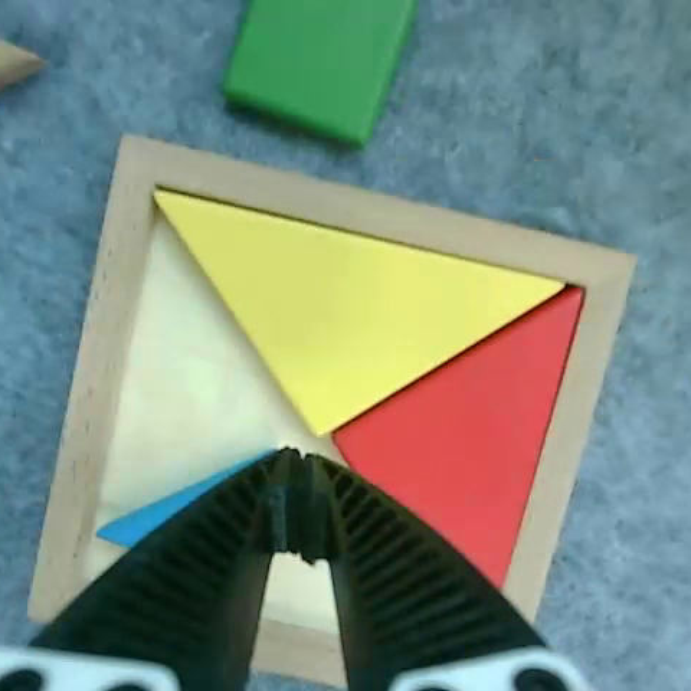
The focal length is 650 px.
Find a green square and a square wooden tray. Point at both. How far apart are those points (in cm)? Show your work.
Green square: pixel (320, 56), depth ≈ 14.4 cm
Square wooden tray: pixel (92, 387), depth ≈ 15.5 cm
Offset in the image plane ≈ 9.2 cm
Depth offset = 15.5 - 14.4 = 1.1 cm
Straight-line distance = √(offset in the image plane² + depth offset²) = √(9.2² + 1.1²) = 9.3 cm
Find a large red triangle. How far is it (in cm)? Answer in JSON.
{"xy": [471, 431], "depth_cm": 15.4}
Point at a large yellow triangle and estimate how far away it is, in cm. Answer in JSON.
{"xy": [347, 311], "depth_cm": 15.0}
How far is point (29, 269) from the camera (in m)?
0.158
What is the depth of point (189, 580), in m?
0.088
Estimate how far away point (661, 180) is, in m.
0.157
